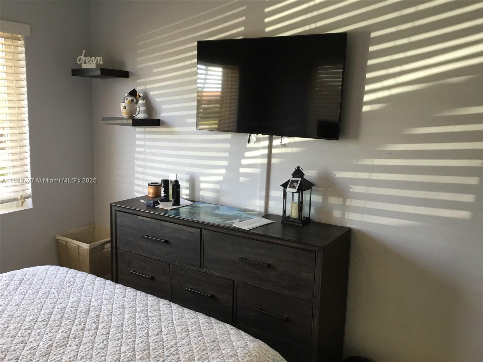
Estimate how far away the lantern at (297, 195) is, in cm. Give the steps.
Opposite edges: (299, 166), (292, 224)
Actual size ≈ 33.7 cm
Size in the image = √((299 − 292)² + (224 − 166)²) = 58 px
Focal length ≈ 430 px
Depth = focal length × actual size / size in the image = 430 × 33.7 / 58 = 249.8 cm
